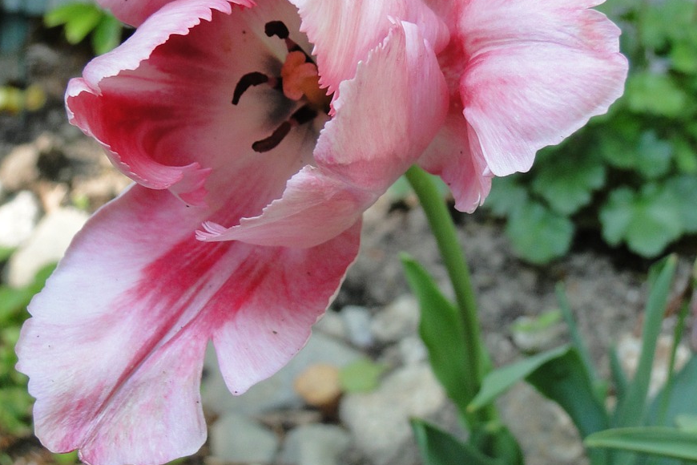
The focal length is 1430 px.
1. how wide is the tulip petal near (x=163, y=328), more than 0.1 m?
no
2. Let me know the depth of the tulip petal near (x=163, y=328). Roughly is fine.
approx. 0.28 m
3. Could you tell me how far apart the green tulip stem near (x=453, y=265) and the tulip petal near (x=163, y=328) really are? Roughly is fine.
approx. 0.08 m
